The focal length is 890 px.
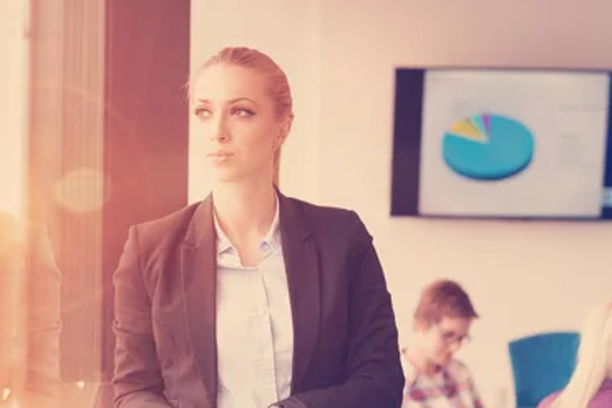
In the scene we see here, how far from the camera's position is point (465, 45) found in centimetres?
465

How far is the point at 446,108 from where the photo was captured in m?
4.60

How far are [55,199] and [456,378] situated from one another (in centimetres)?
184

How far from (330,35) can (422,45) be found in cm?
48

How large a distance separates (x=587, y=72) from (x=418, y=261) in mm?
1289

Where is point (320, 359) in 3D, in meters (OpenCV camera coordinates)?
(0.02, 0.22, 1.28)

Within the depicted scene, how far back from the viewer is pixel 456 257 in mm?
4706

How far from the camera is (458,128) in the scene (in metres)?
4.63

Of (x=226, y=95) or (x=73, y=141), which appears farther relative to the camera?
(x=73, y=141)

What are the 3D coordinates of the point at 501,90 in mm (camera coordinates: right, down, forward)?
(993, -579, 4623)

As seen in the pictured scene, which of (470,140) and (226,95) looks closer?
(226,95)

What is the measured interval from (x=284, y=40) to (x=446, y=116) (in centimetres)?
92

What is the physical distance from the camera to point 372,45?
15.0 ft

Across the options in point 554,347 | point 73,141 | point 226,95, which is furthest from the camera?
point 554,347

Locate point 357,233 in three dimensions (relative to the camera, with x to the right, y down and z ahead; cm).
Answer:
(8, 4, 137)

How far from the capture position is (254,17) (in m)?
4.45

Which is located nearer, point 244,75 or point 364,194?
point 244,75

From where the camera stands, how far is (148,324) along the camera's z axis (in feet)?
4.14

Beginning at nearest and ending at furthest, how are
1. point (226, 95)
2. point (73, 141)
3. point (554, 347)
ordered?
point (226, 95) → point (73, 141) → point (554, 347)

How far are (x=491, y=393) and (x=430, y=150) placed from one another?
1.31m

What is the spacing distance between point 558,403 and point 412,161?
2.03m

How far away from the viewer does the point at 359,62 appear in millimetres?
4552

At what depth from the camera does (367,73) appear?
457 centimetres
